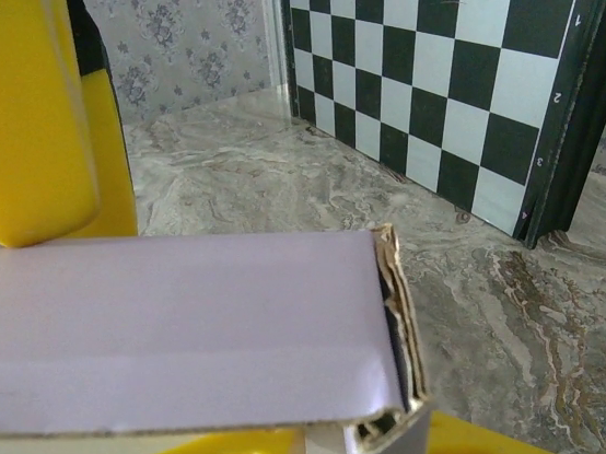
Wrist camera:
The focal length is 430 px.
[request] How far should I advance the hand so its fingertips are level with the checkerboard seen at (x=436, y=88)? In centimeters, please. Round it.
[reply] About 28 centimeters, forward only.
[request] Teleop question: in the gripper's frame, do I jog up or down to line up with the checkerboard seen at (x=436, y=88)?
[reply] You'd move up.
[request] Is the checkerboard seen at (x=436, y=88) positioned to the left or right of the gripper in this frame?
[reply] It's right for the checkerboard seen at (x=436, y=88).
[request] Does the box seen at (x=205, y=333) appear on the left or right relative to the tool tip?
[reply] The answer is left.
